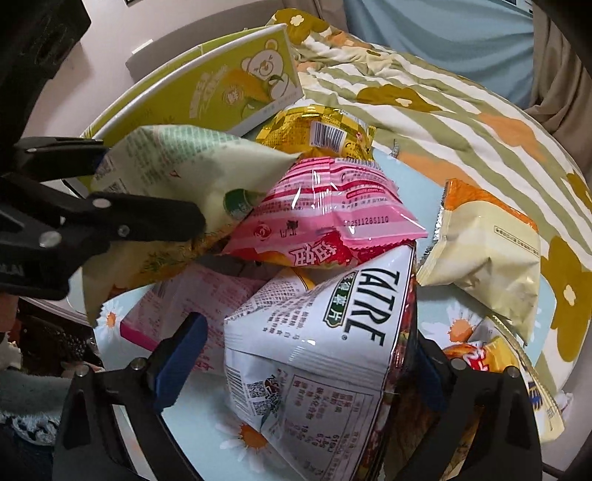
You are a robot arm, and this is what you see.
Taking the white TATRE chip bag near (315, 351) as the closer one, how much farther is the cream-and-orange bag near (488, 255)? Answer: 2.7 centimetres.
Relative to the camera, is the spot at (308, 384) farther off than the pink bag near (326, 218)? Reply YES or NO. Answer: NO.
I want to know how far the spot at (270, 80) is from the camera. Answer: 21.7 centimetres.
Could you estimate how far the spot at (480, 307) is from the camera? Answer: 12.6 centimetres.
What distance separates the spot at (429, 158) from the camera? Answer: 41.0 centimetres.
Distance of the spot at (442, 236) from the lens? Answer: 12.9 centimetres.
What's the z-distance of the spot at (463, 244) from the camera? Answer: 11.0 centimetres.
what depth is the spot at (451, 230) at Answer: 12.4 centimetres.
